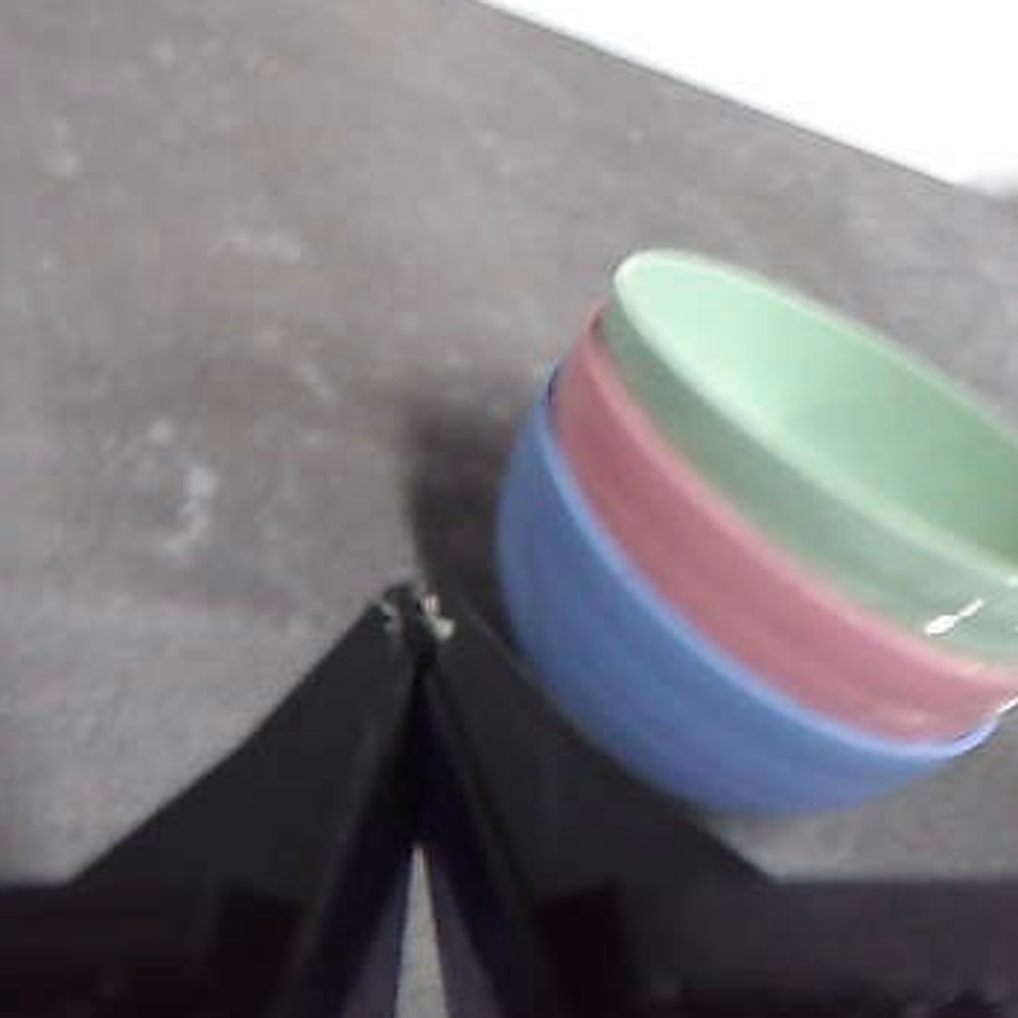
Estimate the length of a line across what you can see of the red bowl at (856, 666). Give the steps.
Real size ≈ 12.4 cm
Opposite edges: (554, 405), (980, 721)
Size in pixels = sqrt((980 - 554)^2 + (721 - 405)^2) = 530 px
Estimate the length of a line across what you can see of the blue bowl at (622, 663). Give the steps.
Real size ≈ 11.6 cm
Opposite edges: (499, 514), (877, 793)
Size in pixels = sqrt((877 - 499)^2 + (793 - 514)^2) = 470 px
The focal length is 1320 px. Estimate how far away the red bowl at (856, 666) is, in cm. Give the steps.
Distance = focal length * real size / size in pixels = 1320 * 12.4 / 530 = 30.9 cm
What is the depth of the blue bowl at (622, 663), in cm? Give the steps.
Distance = focal length * real size / size in pixels = 1320 * 11.6 / 470 = 32.6 cm
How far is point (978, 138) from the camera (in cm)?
106.3
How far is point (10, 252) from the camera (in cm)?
42.3
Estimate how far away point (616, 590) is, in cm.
31.6
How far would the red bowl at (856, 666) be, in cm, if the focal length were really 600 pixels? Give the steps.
Distance = focal length * real size / size in pixels = 600 * 12.4 / 530 = 14.0 cm
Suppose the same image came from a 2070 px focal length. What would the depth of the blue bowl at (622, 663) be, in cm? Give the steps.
Distance = focal length * real size / size in pixels = 2070 * 11.6 / 470 = 51.1 cm
